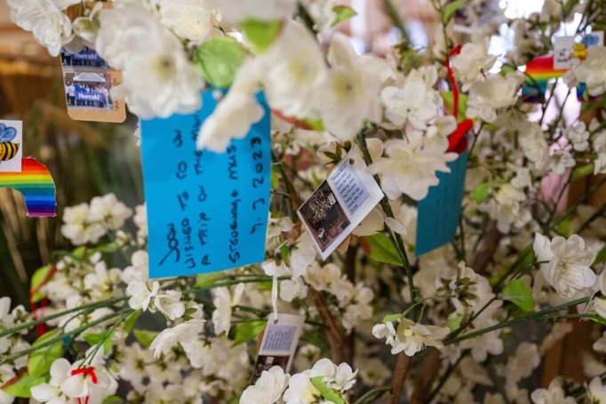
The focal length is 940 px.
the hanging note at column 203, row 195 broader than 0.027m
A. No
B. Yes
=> B. Yes
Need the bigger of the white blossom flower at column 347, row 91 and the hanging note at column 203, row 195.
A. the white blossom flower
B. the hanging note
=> B. the hanging note
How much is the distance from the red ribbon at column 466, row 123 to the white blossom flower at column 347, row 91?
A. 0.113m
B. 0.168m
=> B. 0.168m
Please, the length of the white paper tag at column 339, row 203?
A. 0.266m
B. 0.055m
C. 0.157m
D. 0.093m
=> B. 0.055m
